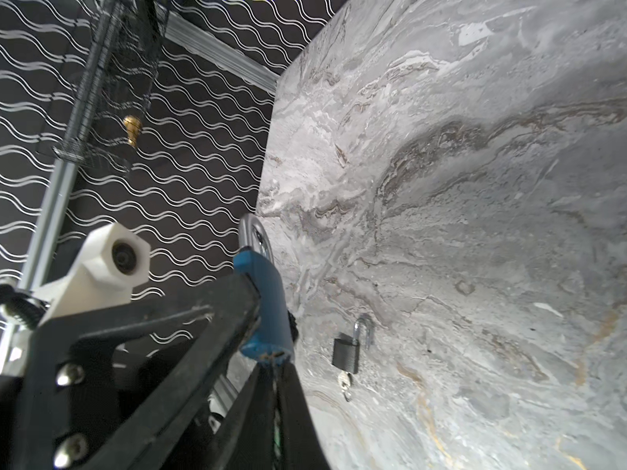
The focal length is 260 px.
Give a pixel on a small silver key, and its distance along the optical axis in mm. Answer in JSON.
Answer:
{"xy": [344, 381], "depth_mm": 311}

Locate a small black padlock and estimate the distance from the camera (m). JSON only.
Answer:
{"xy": [345, 351], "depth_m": 0.312}

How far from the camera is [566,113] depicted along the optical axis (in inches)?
8.44

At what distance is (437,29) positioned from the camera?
315mm

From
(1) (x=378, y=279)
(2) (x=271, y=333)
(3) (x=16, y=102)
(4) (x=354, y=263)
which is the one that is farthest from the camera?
(3) (x=16, y=102)

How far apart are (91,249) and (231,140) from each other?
599 mm

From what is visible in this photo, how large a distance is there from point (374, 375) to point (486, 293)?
0.135m

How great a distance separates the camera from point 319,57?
522mm

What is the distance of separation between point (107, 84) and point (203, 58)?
24.3cm

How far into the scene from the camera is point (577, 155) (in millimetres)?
205

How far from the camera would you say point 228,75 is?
67.3cm

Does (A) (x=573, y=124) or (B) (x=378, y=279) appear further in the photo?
(B) (x=378, y=279)

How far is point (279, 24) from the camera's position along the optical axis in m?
0.580

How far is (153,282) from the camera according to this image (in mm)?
540

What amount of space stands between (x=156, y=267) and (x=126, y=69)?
41.5cm

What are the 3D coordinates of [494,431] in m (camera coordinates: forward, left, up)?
(0.209, -0.125, -0.130)

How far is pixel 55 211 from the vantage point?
1.376ft

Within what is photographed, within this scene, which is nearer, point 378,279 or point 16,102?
point 378,279

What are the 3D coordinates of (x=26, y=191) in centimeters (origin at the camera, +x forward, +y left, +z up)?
(40.9, 52.5, 7.4)
